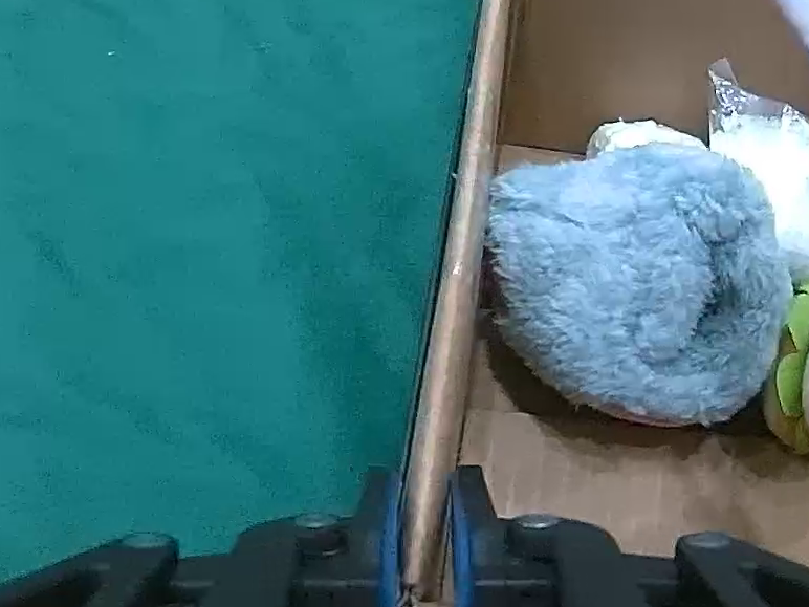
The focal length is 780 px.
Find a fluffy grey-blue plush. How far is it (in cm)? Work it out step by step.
Position in the image: (643, 283)
Opposite edges: (624, 149), (658, 422)
Size in pixels = sqrt((658 - 624)^2 + (422 - 149)^2) = 275 px
True size ≈ 7.1 cm
Distance from the camera = focal length * true size / size in pixels = 780 * 7.1 / 275 = 20.1 cm
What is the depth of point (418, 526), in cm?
13.4
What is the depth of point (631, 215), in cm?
18.8
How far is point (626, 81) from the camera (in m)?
0.250
